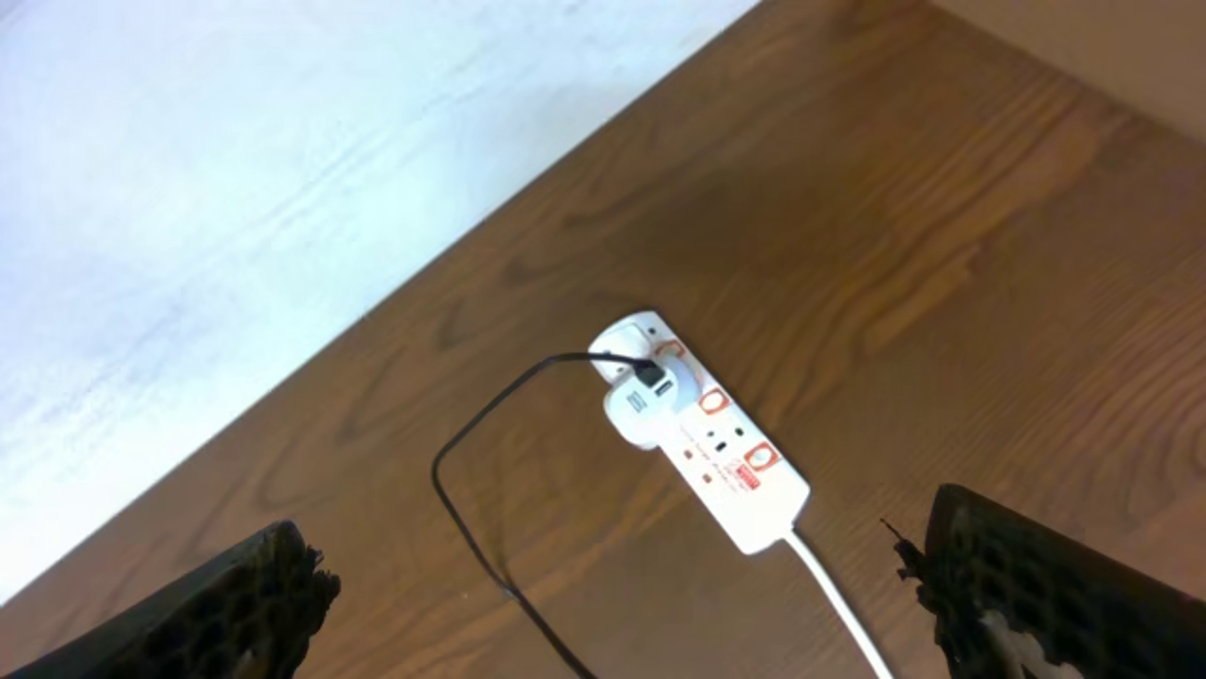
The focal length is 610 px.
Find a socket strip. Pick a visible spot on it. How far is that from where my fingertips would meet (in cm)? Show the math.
Where the fingertips would meet: at (596, 561), depth ≈ 9.5 cm
Socket strip: at (747, 483), depth ≈ 43.3 cm
Ahead = object depth - fingertip depth = 43.3 - 9.5 = 33.8 cm
Right of the fingertips ≈ 10.6 cm
Down from the fingertips ≈ 6.9 cm
Total distance = sqrt(ahead^2 + right^2 + down^2) = sqrt(33.8^2 + 10.6^2 + 6.9^2) = 36.1 cm
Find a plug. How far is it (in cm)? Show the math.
Location: (654, 393)
Opposite edges: (620, 432), (681, 363)
Apparent size = sqrt((681 - 620)^2 + (432 - 363)^2) = 92 px
True size ≈ 6.8 cm
Depth = focal length * true size / apparent size = 610 * 6.8 / 92 = 45.1 cm
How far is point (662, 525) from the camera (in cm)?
46.4
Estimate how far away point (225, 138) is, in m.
0.440
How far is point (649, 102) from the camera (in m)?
0.632
